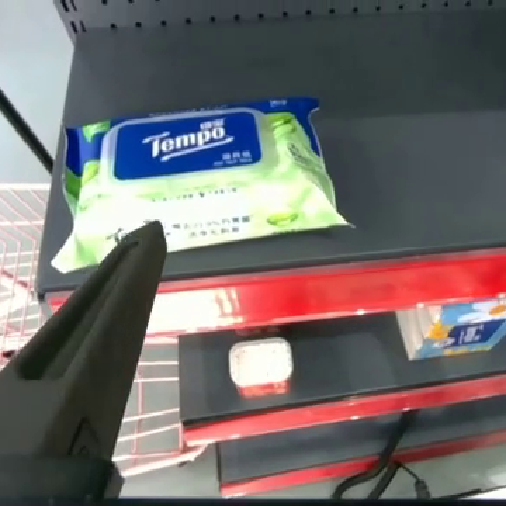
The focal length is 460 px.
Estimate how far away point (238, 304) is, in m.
0.334
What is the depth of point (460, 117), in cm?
41.8
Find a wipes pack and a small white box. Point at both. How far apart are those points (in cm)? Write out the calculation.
Wipes pack: at (200, 177), depth ≈ 29.8 cm
Small white box: at (259, 361), depth ≈ 65.3 cm
Offset in the image plane ≈ 19.6 cm
Depth offset = 65.3 − 29.8 = 35.5 cm
Straight-line distance = √(offset in the image plane² + depth offset²) = √(19.6² + 35.5²) = 40.6 cm
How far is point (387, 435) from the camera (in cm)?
108.7
